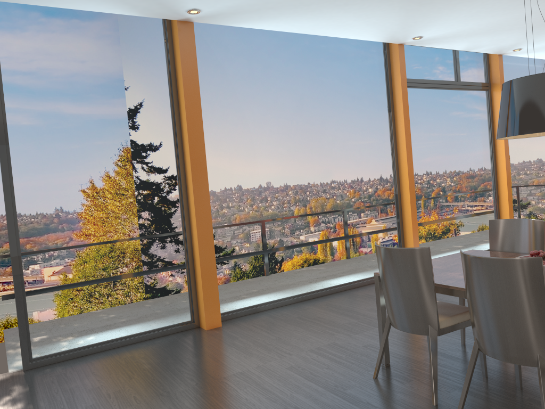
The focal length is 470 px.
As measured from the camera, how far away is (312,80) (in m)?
5.81

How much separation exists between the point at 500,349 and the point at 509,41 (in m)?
5.59

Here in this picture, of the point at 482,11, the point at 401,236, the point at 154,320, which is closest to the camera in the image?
the point at 154,320

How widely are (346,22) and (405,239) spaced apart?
301 centimetres

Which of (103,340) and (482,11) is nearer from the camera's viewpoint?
(103,340)

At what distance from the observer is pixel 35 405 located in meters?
3.40

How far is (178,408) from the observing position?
3158 mm

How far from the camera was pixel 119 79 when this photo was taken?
4.61 m

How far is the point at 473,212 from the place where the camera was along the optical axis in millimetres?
7395

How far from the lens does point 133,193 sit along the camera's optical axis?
15.3ft

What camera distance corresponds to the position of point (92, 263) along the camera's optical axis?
176 inches

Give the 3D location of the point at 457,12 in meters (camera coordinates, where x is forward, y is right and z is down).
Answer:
(5.24, 2.06, -2.08)

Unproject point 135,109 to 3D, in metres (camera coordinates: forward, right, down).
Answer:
(4.69, -1.36, -0.90)

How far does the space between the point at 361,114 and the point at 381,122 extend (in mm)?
366

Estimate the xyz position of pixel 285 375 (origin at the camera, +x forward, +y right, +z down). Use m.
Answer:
(3.55, 0.09, 1.31)

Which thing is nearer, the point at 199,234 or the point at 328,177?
the point at 199,234

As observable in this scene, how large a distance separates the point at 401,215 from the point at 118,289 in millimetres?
3864

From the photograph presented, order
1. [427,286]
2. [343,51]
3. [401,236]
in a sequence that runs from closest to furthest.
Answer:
[427,286] → [343,51] → [401,236]

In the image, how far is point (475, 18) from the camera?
5.51 meters

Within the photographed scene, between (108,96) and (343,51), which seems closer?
(108,96)

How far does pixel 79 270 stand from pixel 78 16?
7.81ft

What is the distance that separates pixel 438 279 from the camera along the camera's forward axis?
10.3 feet

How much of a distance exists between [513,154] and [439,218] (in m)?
2.16
